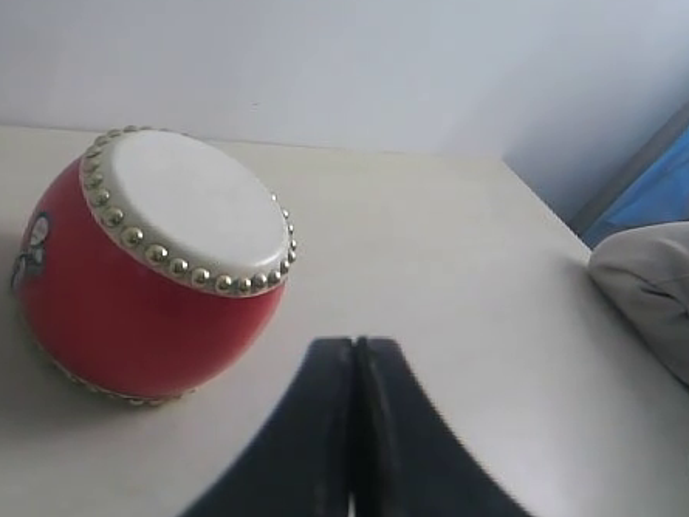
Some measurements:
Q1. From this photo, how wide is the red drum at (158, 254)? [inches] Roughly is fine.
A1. Looks like 6 in.

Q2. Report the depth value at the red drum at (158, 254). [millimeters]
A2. Around 363 mm.

